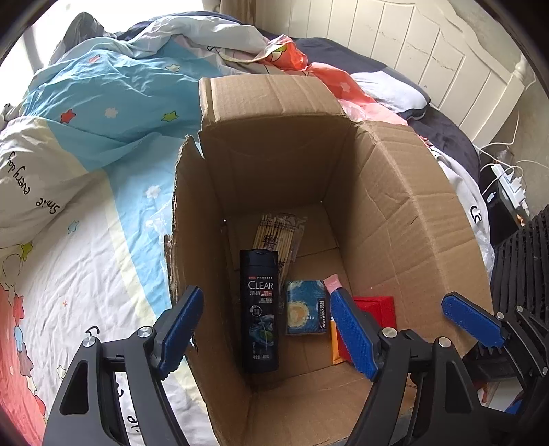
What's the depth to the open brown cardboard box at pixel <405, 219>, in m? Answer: Close to 0.151 metres.
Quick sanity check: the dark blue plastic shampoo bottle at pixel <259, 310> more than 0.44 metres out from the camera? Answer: Nope
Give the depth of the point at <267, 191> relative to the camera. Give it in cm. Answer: The depth is 26.5 centimetres.
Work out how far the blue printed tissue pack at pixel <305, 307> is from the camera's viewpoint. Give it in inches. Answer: 8.9 inches from the camera.
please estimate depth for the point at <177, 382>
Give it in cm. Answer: Roughly 20.2 centimetres from the viewpoint.
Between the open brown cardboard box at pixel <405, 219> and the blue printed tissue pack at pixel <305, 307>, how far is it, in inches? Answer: About 5.6 inches apart.
